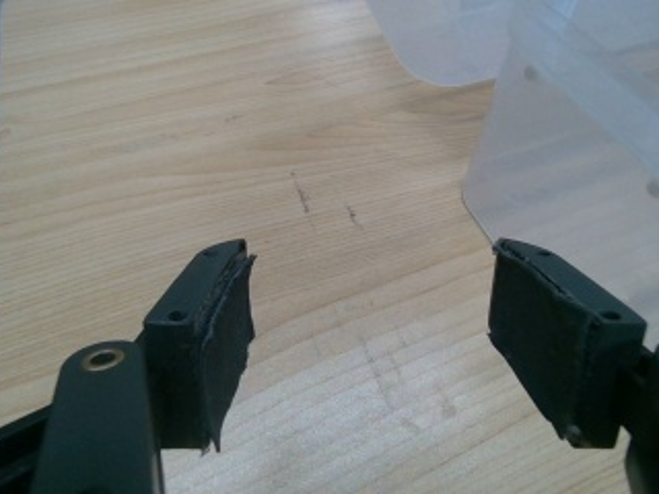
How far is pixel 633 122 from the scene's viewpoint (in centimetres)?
12.9

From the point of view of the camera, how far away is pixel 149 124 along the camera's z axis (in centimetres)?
26.1

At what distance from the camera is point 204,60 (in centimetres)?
29.6

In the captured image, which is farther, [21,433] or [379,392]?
[379,392]

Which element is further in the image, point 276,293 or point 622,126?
point 276,293

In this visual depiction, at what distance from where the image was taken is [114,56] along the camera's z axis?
296 mm

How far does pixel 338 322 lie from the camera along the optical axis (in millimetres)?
193

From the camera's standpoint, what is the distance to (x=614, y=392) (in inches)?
2.85

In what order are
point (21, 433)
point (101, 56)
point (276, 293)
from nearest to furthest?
point (21, 433) → point (276, 293) → point (101, 56)

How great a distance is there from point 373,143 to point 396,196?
0.041 meters

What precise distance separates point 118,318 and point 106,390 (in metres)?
0.144

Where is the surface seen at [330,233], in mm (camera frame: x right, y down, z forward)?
(0, -7, 219)

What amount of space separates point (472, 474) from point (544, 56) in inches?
5.85

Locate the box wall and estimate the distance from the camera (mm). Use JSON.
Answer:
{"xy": [612, 173], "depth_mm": 145}

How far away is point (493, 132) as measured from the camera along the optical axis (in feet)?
0.648

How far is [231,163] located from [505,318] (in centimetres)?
18.3

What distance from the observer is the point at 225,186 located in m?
0.235

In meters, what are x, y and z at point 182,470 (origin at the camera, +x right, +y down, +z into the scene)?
(-0.053, 0.080, 0.159)
